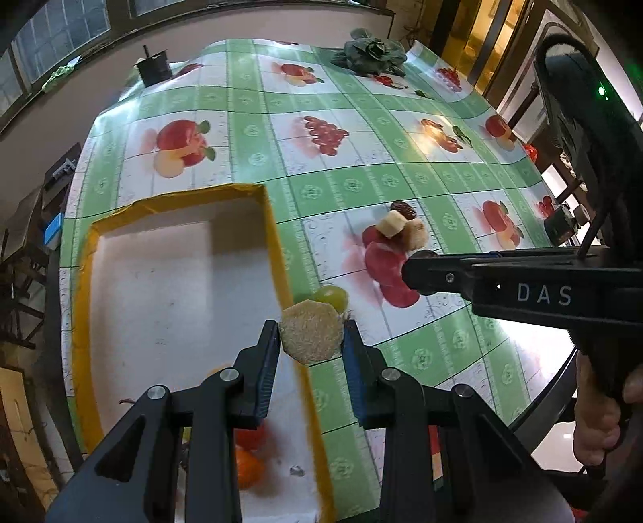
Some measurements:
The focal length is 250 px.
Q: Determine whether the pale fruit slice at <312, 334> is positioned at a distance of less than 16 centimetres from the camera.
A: Yep.
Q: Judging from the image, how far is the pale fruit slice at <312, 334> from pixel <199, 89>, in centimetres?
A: It comes to 36.7 centimetres.
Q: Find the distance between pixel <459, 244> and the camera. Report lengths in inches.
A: It's roughly 9.8 inches from the lens.
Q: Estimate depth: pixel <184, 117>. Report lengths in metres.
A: Around 0.255 metres.
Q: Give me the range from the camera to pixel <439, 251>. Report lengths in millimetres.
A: Around 243 millimetres.
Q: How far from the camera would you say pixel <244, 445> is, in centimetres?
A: Maybe 13.7 centimetres.
